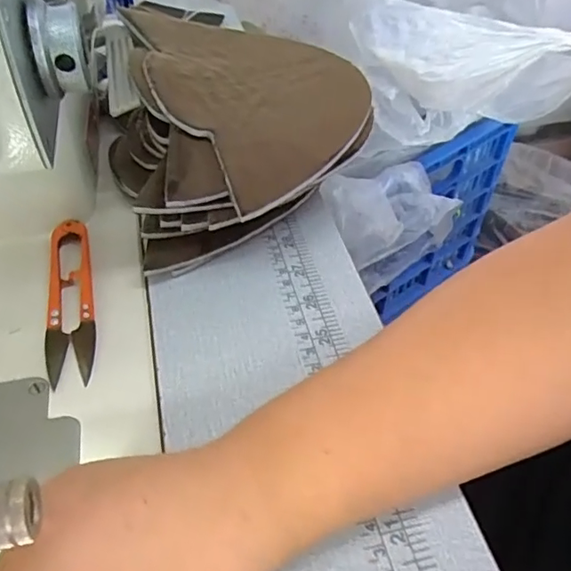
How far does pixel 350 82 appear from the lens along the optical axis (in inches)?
14.83

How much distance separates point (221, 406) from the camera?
26.4 cm

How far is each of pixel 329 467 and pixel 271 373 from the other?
0.295 feet

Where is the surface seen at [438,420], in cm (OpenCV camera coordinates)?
(5.7, 5.0, 20.4)

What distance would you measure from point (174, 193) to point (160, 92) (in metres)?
0.07

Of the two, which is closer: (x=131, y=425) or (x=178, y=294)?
(x=131, y=425)

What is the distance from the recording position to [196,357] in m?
0.28

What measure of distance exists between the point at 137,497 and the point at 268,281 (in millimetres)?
172

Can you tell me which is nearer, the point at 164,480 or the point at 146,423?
the point at 164,480

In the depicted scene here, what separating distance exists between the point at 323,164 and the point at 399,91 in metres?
0.30

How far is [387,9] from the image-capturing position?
1.710 ft

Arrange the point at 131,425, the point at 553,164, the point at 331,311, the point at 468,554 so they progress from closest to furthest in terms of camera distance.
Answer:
the point at 468,554 → the point at 131,425 → the point at 331,311 → the point at 553,164

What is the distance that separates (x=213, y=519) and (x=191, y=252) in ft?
0.57

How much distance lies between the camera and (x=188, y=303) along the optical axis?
30.4 cm

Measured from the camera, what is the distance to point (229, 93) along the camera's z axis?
34.6 centimetres

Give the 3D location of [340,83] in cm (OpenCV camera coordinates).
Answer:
(3.8, -14.2, 37.5)

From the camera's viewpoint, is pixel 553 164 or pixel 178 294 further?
pixel 553 164

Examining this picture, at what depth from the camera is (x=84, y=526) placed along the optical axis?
15.4 cm

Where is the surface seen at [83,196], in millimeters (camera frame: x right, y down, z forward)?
(-131, -58, 341)

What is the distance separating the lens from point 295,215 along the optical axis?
1.163 ft

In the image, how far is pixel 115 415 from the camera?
0.26m

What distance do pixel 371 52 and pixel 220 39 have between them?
0.19m

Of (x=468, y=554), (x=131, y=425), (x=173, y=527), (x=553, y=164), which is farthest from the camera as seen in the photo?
(x=553, y=164)
